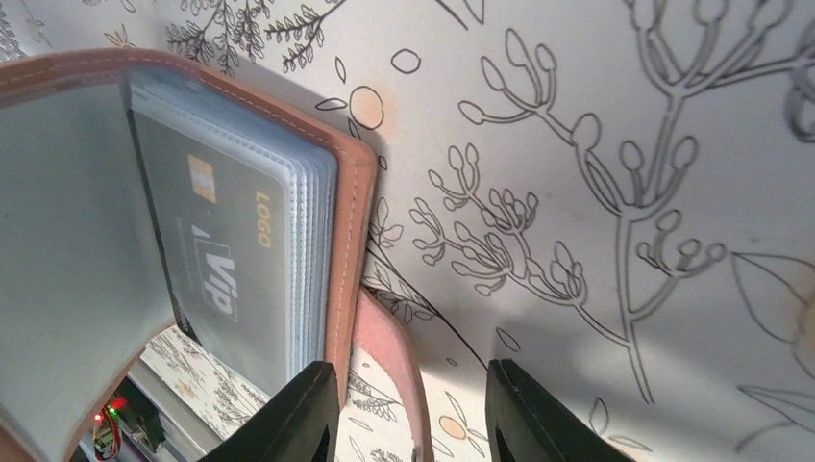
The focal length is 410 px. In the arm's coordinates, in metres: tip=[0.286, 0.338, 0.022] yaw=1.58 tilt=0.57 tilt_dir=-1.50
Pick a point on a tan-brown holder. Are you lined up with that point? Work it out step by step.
Tan-brown holder: pixel (40, 76)
Spot straight below the gripper: (444, 349)
Gap right in the picture ≈ -0.082 m
Gap up in the picture ≈ 0.066 m
Picture right, in the arm's axes = (cos(yaw), sin(yaw)) = (cos(1.58), sin(1.58)) = (-0.009, 1.000)
Picture up, in the arm's axes = (-sin(yaw), cos(yaw)) = (-1.000, -0.009)
Move = gap right * picture right + gap up * picture up = -0.082 * (-0.009, 1.000) + 0.066 * (-1.000, -0.009) = (-0.065, -0.083) m
New position = tip + move = (0.286, 0.338) + (-0.065, -0.083) = (0.221, 0.255) m
Distance to move = sqrt((-0.065)^2 + (-0.083)^2) = 0.105 m
Lined up (within 0.02 m)? 0.105 >= 0.02, so no
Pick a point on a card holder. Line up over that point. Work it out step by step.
Card holder: pixel (86, 300)
Spot straight below the gripper: (444, 349)
Gap right in the picture ≈ -0.097 m
Gap up in the picture ≈ 0.004 m
Picture right, in the arm's axes = (cos(yaw), sin(yaw)) = (cos(1.58), sin(1.58)) = (-0.009, 1.000)
Picture up, in the arm's axes = (-sin(yaw), cos(yaw)) = (-1.000, -0.009)
Move = gap right * picture right + gap up * picture up = -0.097 * (-0.009, 1.000) + 0.004 * (-1.000, -0.009) = (-0.003, -0.097) m
New position = tip + move = (0.286, 0.338) + (-0.003, -0.097) = (0.283, 0.241) m
Distance to move = sqrt((-0.003)^2 + (-0.097)^2) = 0.097 m
Lined up already (within 0.02 m)? 0.097 >= 0.02, so no
